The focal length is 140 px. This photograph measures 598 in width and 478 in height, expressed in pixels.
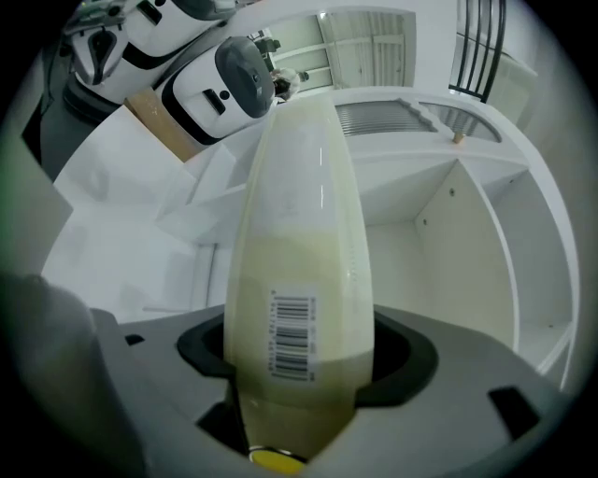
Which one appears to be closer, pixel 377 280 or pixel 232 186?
pixel 377 280

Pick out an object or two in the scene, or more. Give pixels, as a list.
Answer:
- slab (299, 216)
- barcode label (291, 337)

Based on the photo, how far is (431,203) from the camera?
0.26 meters

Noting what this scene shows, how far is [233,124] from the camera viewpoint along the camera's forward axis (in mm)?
666

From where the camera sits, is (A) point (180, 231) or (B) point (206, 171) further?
(A) point (180, 231)

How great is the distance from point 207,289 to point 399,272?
63.5cm

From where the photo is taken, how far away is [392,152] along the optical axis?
0.553 ft

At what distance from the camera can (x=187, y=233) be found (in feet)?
1.44

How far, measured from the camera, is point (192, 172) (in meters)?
0.48

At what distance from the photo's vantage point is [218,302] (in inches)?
17.04

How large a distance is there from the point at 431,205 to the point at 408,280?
18.7cm

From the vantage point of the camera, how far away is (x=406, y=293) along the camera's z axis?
27.7 cm

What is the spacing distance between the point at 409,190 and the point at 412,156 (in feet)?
0.30

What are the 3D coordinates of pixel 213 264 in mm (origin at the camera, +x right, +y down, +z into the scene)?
(-351, 115, 508)

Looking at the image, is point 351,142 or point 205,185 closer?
point 351,142

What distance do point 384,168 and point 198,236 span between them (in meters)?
0.60

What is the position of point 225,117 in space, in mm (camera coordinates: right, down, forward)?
(-433, -684, 610)

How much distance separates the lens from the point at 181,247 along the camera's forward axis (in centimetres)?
46.7
